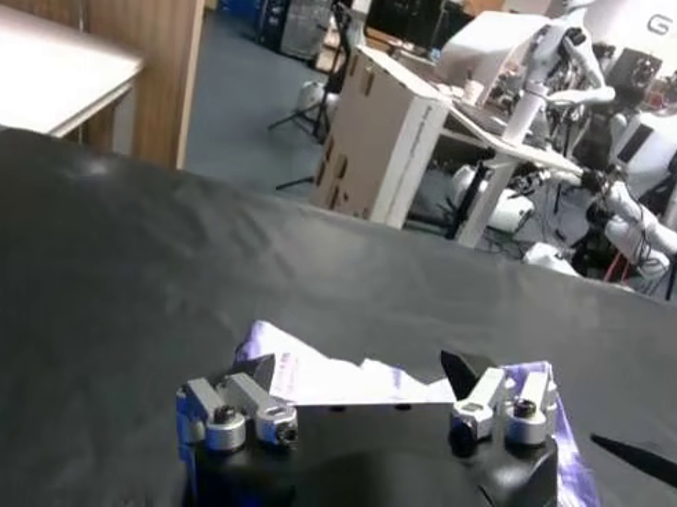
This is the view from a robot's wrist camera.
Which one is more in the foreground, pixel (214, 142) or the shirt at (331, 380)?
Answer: the shirt at (331, 380)
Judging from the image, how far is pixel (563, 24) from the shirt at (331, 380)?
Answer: 299.1 cm
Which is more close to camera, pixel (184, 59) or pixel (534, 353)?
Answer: pixel (534, 353)
